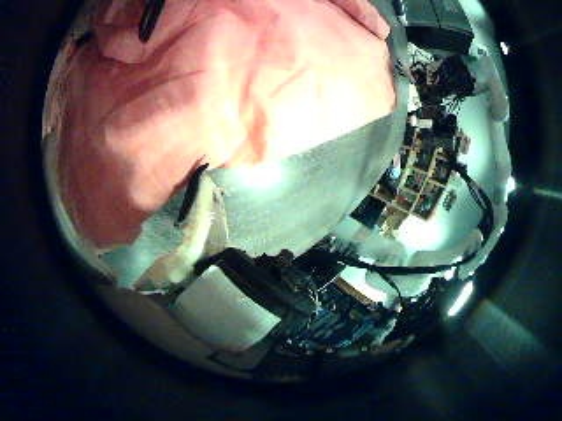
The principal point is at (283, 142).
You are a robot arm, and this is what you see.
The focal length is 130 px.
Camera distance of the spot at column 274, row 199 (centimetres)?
Approximately 13.9 cm.
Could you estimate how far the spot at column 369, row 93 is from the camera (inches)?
Approximately 7.8 in.
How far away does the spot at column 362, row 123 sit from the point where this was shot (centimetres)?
Approximately 19.7 cm.
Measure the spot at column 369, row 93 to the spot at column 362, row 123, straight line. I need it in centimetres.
Approximately 5.8 cm.
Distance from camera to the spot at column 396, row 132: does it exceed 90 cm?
No.
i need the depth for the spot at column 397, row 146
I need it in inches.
Approximately 20.3 in.
